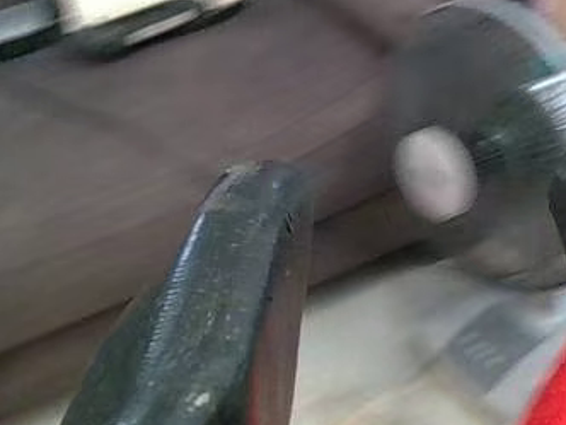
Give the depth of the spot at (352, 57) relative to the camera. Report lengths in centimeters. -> 91.5 centimeters
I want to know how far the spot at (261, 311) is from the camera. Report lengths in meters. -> 0.066 meters
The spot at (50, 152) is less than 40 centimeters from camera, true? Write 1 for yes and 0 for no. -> 0
